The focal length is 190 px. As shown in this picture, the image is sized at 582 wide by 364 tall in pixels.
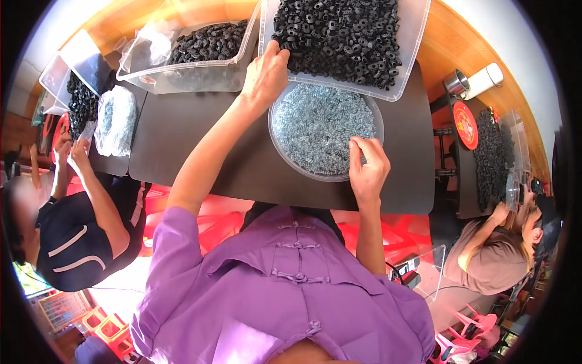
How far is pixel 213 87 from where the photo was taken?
37.0 cm

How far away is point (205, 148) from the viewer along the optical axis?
0.268 meters

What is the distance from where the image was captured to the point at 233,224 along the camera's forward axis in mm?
922

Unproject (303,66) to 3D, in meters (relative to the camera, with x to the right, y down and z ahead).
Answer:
(0.039, -0.208, 0.317)

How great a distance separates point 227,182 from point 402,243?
0.815 meters

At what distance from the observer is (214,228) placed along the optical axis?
814mm

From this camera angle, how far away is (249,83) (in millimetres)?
268

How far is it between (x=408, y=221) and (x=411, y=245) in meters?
0.292

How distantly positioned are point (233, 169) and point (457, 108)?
2.501 feet

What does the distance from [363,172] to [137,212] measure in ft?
2.628

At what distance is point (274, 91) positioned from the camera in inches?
10.73

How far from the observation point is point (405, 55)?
26.1 centimetres

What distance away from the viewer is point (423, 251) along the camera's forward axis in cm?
63.5

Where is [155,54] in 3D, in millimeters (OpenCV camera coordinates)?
(-379, -355, 368)

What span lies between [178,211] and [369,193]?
0.991 ft

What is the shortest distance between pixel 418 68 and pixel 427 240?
0.782m

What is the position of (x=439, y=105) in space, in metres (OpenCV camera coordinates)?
(0.567, -0.247, 0.457)

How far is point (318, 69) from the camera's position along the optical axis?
12.73 inches

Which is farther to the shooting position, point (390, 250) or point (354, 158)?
point (390, 250)
